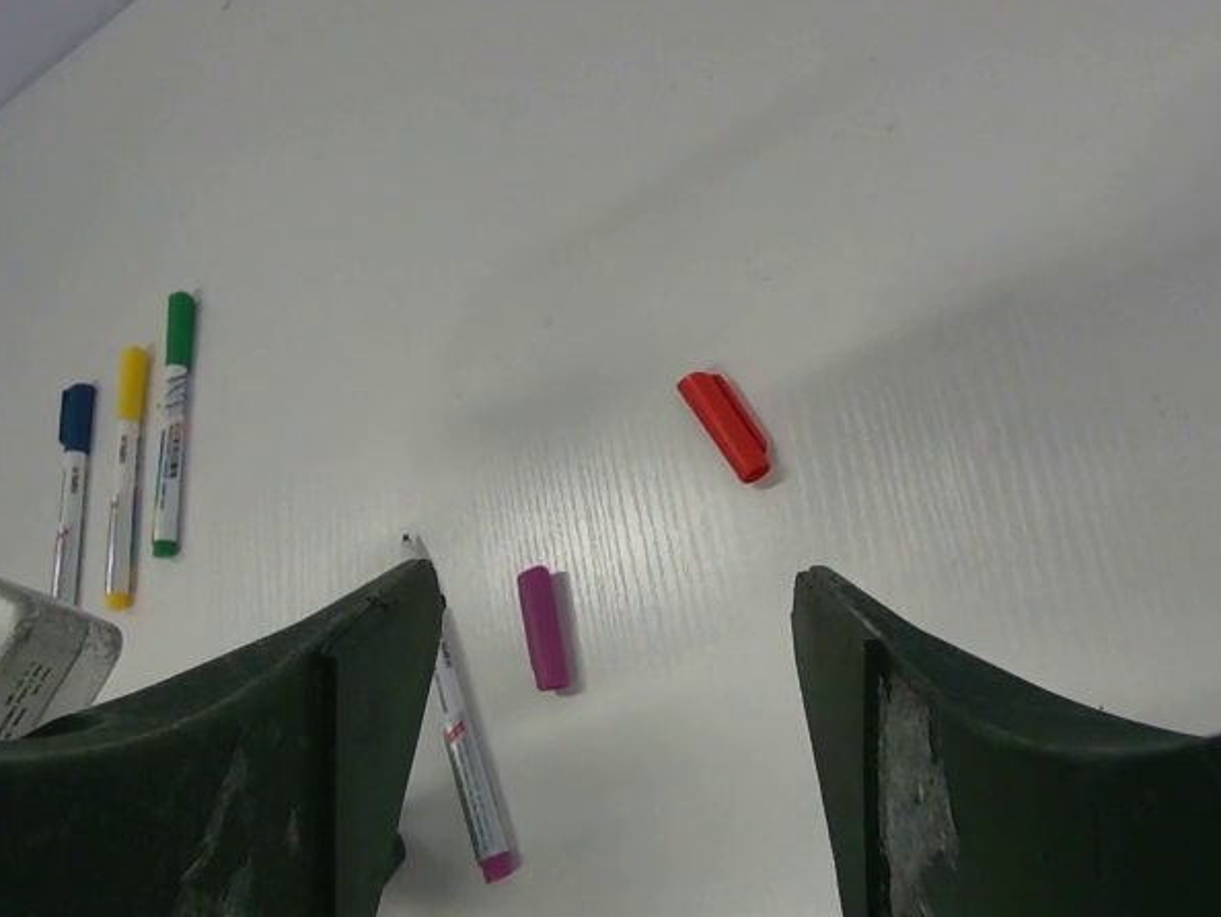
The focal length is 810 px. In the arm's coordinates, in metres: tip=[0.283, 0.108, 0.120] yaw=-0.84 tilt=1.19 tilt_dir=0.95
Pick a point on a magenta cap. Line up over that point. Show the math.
Magenta cap: pixel (541, 621)
Spot straight below the gripper: (813, 620)
Gap right in the picture ≈ -0.092 m
Gap up in the picture ≈ 0.002 m
Picture right, in the arm's axes = (cos(yaw), sin(yaw)) = (cos(-0.84), sin(-0.84)) = (0.667, -0.745)
Picture up, in the arm's axes = (-sin(yaw), cos(yaw)) = (0.745, 0.667)
Move = gap right · picture right + gap up · picture up = -0.092 · (0.667, -0.745) + 0.002 · (0.745, 0.667) = (-0.060, 0.070) m
New position = tip + move = (0.283, 0.108) + (-0.060, 0.070) = (0.223, 0.178) m
Distance to move = √((-0.060)² + 0.070²) = 0.092 m
Lined up to begin with (within 0.02 m)? 0.092 ≥ 0.02, so no
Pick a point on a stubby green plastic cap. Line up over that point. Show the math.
Stubby green plastic cap: pixel (181, 329)
Spot straight below the gripper: (813, 620)
Gap right in the picture ≈ -0.323 m
Gap up in the picture ≈ 0.161 m
Picture right, in the arm's axes = (cos(yaw), sin(yaw)) = (cos(-0.84), sin(-0.84)) = (0.667, -0.745)
Picture up, in the arm's axes = (-sin(yaw), cos(yaw)) = (0.745, 0.667)
Move = gap right · picture right + gap up · picture up = -0.323 · (0.667, -0.745) + 0.161 · (0.745, 0.667) = (-0.095, 0.348) m
New position = tip + move = (0.283, 0.108) + (-0.095, 0.348) = (0.188, 0.456) m
Distance to move = √((-0.095)² + 0.348²) = 0.361 m
Lined up to begin with (within 0.02 m)? 0.361 ≥ 0.02, so no
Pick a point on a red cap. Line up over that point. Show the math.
Red cap: pixel (706, 391)
Spot straight below the gripper: (813, 620)
Gap right in the picture ≈ -0.029 m
Gap up in the picture ≈ 0.076 m
Picture right, in the arm's axes = (cos(yaw), sin(yaw)) = (cos(-0.84), sin(-0.84)) = (0.667, -0.745)
Picture up, in the arm's axes = (-sin(yaw), cos(yaw)) = (0.745, 0.667)
Move = gap right · picture right + gap up · picture up = -0.029 · (0.667, -0.745) + 0.076 · (0.745, 0.667) = (0.037, 0.072) m
New position = tip + move = (0.283, 0.108) + (0.037, 0.072) = (0.320, 0.180) m
Distance to move = √(0.037² + 0.072²) = 0.081 m
Lined up to begin with (within 0.02 m)? 0.081 ≥ 0.02, so no
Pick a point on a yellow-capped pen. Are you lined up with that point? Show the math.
Yellow-capped pen: pixel (134, 364)
Spot straight below the gripper: (813, 620)
Gap right in the picture ≈ -0.360 m
Gap up in the picture ≈ 0.148 m
Picture right, in the arm's axes = (cos(yaw), sin(yaw)) = (cos(-0.84), sin(-0.84)) = (0.667, -0.745)
Picture up, in the arm's axes = (-sin(yaw), cos(yaw)) = (0.745, 0.667)
Move = gap right · picture right + gap up · picture up = -0.360 · (0.667, -0.745) + 0.148 · (0.745, 0.667) = (-0.130, 0.367) m
New position = tip + move = (0.283, 0.108) + (-0.130, 0.367) = (0.153, 0.475) m
Distance to move = √((-0.130)² + 0.367²) = 0.389 m
Lined up (within 0.02 m)? 0.389 ≥ 0.02, so no
